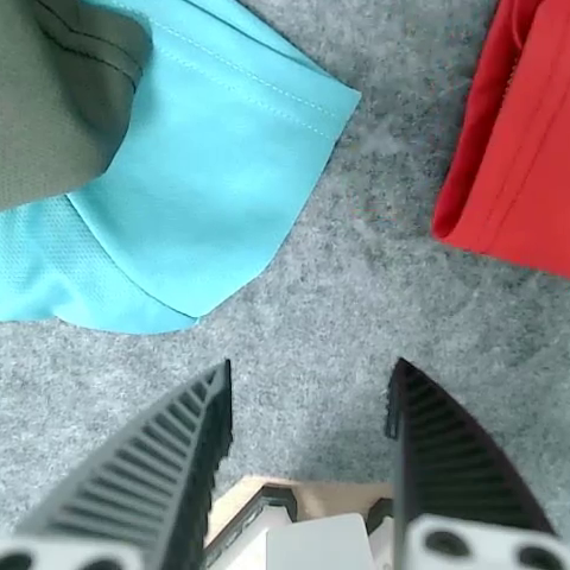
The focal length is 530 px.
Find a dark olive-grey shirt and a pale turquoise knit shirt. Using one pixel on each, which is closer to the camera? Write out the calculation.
Dark olive-grey shirt: at (11, 107), depth ~ 14.3 cm
Pale turquoise knit shirt: at (188, 202), depth ~ 18.4 cm
Comparison: 14.3 < 18.4
Answer: dark olive-grey shirt
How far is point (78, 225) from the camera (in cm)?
17.5
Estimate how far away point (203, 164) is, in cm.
18.4
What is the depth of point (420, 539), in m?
0.074
